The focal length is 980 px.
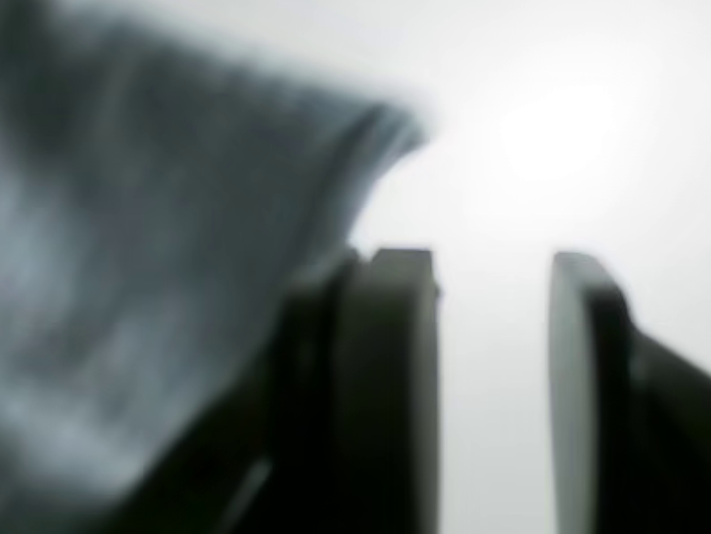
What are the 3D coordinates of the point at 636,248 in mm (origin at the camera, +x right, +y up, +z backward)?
(99, 6, -339)

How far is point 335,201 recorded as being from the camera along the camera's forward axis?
0.652 ft

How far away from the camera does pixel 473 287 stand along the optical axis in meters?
0.306

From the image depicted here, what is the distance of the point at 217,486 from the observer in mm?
81

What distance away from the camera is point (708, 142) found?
36.1cm

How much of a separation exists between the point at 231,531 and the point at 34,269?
13.3 centimetres

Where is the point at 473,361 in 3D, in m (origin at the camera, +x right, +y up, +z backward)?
(0.037, -0.030, -0.303)

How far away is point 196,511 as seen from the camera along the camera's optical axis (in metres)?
0.078

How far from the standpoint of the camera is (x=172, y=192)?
20.2 cm

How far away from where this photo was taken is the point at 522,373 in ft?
1.022

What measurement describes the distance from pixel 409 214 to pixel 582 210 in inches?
2.70

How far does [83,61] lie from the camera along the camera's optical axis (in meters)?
0.200

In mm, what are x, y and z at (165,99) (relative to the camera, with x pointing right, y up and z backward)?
(-35, 31, -200)

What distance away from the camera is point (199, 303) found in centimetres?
20.4
